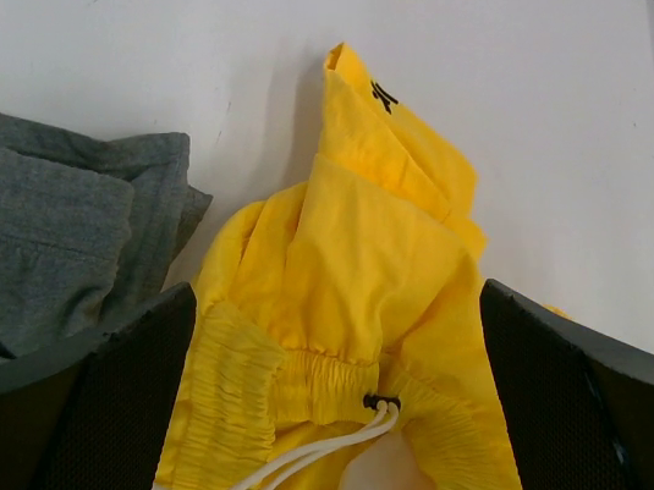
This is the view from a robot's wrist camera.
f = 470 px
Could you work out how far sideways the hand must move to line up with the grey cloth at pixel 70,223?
Left: 137 millimeters.
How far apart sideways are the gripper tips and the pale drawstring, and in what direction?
Left: 15 millimeters.
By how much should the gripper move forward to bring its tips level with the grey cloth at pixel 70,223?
Approx. 79 millimeters.
